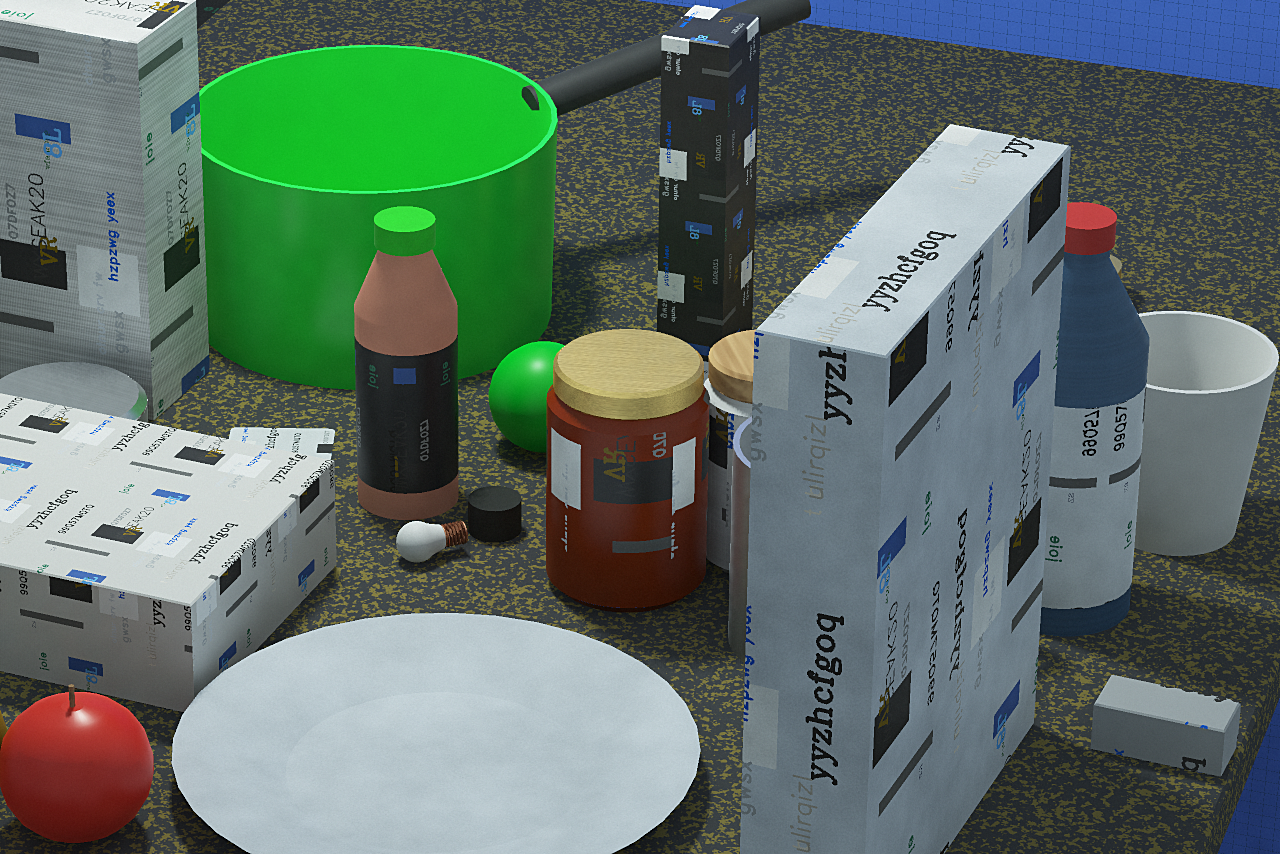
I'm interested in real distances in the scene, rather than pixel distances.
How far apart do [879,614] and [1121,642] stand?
0.353m

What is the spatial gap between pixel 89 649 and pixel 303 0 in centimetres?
86.1

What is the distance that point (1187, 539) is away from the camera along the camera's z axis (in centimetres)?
211.9

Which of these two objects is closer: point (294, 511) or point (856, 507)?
point (856, 507)

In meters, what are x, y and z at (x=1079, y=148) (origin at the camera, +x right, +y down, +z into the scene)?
(0.262, -0.166, 2.566)

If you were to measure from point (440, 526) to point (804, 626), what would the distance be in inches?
16.10

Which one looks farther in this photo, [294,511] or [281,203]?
[281,203]

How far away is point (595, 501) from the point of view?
2.037 meters

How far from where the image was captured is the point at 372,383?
2118 millimetres

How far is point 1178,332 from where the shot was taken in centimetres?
214.9

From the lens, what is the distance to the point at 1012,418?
1847mm

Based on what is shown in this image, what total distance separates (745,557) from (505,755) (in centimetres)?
15.2

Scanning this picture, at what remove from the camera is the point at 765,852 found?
1791mm

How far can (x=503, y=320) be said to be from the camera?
2289mm

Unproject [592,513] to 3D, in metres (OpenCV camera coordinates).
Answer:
(-0.022, 0.041, 2.040)

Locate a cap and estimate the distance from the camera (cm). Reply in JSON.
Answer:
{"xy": [494, 514], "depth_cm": 212.0}

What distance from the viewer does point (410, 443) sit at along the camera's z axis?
2.127 m

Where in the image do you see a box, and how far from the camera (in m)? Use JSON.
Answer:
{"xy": [708, 176], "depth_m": 2.224}
